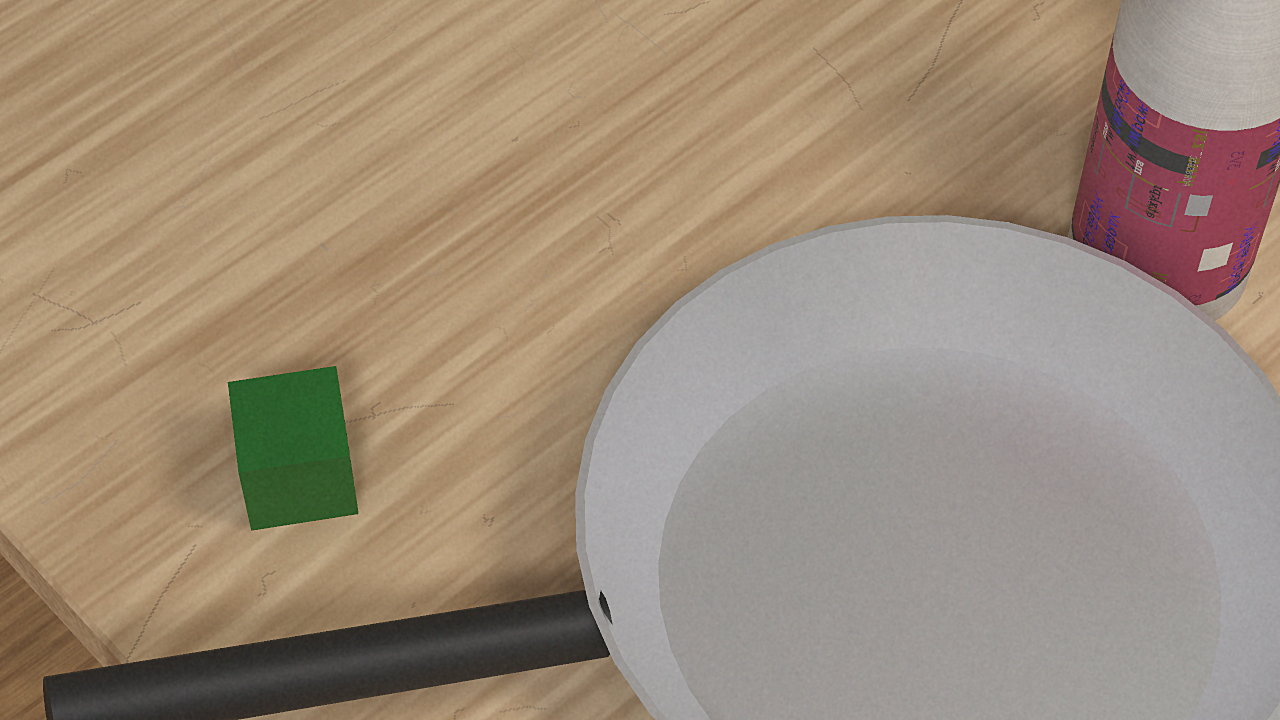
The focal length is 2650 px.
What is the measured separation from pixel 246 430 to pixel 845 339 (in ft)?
0.690

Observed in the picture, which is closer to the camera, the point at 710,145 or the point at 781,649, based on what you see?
the point at 781,649

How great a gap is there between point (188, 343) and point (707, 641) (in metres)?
0.218

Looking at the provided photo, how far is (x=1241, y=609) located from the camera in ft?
2.823

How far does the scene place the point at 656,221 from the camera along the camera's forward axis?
0.966 m

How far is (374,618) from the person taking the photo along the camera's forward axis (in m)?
0.871

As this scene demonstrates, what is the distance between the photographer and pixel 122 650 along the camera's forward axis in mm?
864

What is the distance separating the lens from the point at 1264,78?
0.832 metres

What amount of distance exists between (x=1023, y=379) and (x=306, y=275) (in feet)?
0.845

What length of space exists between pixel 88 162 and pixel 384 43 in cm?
12.2

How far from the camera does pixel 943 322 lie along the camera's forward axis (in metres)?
0.926

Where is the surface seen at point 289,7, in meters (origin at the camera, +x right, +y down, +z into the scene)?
(-0.136, -0.136, 1.025)

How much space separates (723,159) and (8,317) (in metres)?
0.265

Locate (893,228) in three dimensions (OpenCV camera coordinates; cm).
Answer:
(8.7, -4.5, 91.0)

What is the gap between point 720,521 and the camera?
88.9cm

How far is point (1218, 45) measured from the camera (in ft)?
2.712

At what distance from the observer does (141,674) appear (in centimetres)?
78.0

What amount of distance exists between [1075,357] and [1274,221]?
0.108 m

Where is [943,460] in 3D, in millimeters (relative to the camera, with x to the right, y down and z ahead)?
(103, 34, 903)

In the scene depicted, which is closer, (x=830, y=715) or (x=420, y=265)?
(x=830, y=715)
